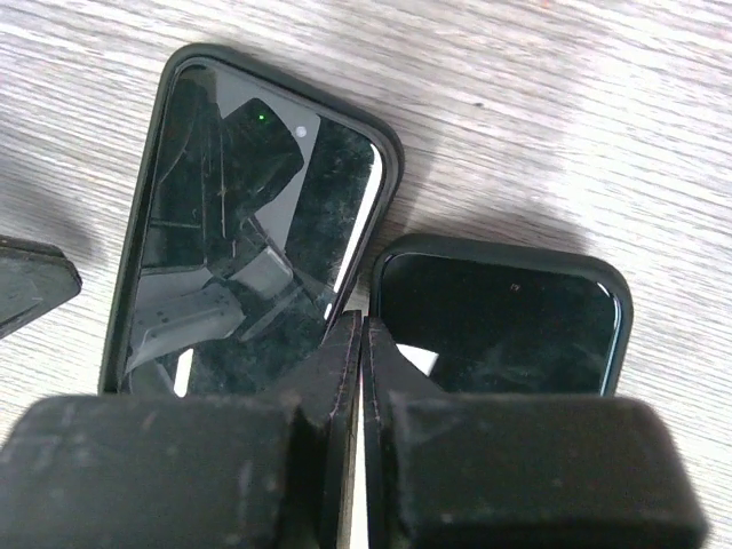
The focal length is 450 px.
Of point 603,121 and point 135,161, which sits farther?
point 135,161

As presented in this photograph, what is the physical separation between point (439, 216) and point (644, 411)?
0.368 feet

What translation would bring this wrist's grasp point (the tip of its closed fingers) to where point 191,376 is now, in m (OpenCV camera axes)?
(-0.061, 0.019, 0.012)

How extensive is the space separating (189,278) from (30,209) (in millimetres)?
69

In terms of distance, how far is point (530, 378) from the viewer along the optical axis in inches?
5.68

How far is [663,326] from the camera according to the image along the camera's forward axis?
0.485 feet

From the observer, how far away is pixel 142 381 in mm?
165

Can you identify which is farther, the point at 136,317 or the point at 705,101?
the point at 136,317

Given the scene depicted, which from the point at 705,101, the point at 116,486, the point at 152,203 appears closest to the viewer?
the point at 116,486

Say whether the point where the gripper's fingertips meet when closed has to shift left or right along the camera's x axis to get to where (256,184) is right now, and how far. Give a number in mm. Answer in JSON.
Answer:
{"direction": "left", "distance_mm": 30}

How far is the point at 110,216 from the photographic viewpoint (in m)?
0.158

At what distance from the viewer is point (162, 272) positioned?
15.0 cm

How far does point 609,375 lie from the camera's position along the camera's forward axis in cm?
14.0

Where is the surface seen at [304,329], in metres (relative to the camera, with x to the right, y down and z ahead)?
(-0.021, 0.018, 0.147)

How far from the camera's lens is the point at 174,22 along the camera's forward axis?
5.12 inches

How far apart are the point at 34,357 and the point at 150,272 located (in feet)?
0.283

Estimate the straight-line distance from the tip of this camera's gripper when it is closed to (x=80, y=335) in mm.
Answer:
119

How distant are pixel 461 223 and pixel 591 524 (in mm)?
120

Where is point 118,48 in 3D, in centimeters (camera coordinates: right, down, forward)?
(-7.6, -6.9, 13.5)

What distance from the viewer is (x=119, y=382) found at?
0.167 meters

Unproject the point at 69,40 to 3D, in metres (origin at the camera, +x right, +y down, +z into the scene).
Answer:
(-0.092, -0.072, 0.136)

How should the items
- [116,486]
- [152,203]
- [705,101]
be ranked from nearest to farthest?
[116,486]
[705,101]
[152,203]

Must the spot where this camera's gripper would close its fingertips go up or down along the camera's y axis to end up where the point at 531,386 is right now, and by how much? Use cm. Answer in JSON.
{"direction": "down", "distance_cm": 1.8}

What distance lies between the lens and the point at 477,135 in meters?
0.132

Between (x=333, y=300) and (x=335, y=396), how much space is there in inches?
2.50

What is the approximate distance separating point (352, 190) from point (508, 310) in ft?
0.198
